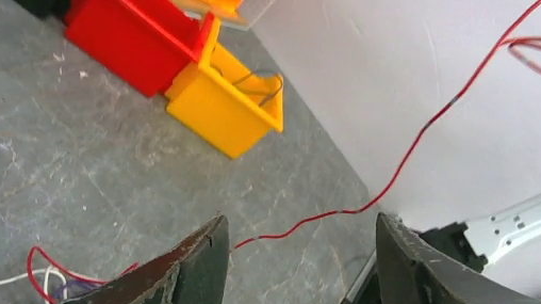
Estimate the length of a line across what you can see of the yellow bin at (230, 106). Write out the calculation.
Real size ≈ 12.2 cm
Opposite edges: (190, 64), (281, 130)
Size in pixels = √((281 - 190)² + (130 - 64)²) = 112 px
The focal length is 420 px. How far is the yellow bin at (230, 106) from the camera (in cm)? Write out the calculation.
Depth = focal length · real size / size in pixels = 420 · 12.2 / 112 = 45.8 cm
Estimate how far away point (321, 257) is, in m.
0.544
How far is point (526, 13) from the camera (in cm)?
71.7
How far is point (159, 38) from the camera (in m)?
0.410
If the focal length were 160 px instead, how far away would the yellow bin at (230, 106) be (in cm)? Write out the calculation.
Depth = focal length · real size / size in pixels = 160 · 12.2 / 112 = 17.4 cm
